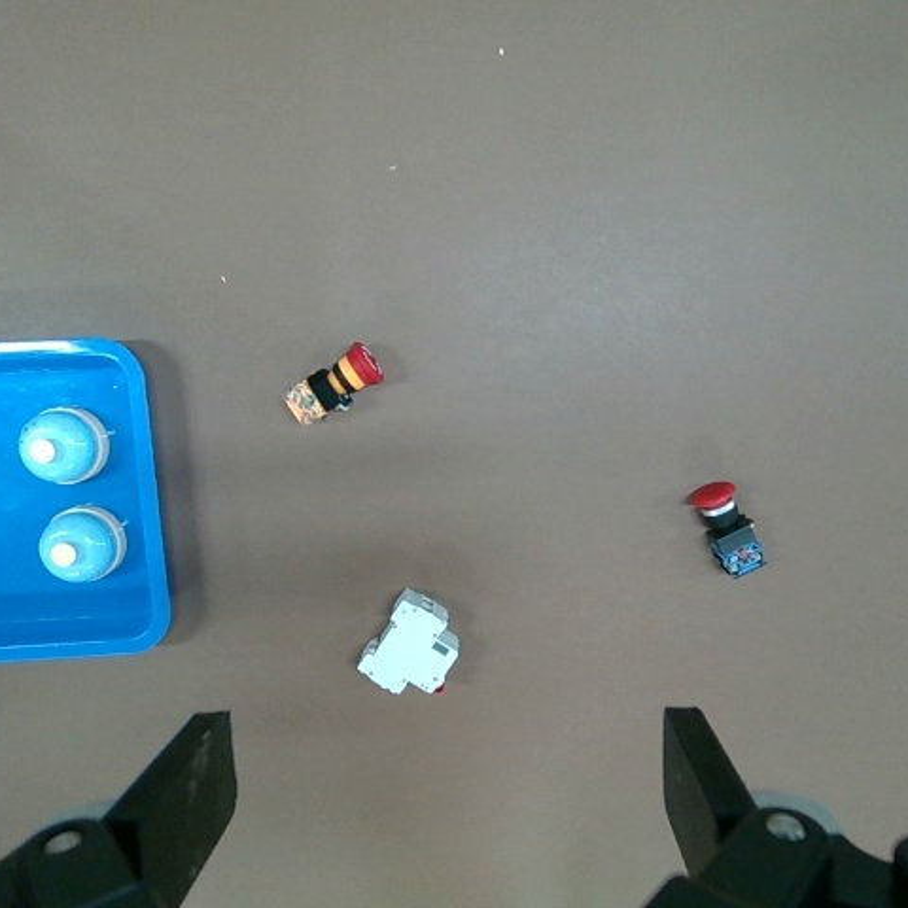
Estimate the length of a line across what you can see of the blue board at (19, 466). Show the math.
Physical size ≈ 26.1 cm
Edges: (13, 342), (29, 659)
Size in pixels = √((29 − 13)² + (659 − 342)²) = 317 px
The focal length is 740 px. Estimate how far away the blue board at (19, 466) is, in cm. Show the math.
Distance = focal length × physical size / size in pixels = 740 × 26.1 / 317 = 60.9 cm
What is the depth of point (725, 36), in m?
0.59
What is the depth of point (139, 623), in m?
0.62
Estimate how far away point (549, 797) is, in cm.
68.1
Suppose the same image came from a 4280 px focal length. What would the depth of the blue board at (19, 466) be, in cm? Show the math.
Distance = focal length × physical size / size in pixels = 4280 × 26.1 / 317 = 352.4 cm
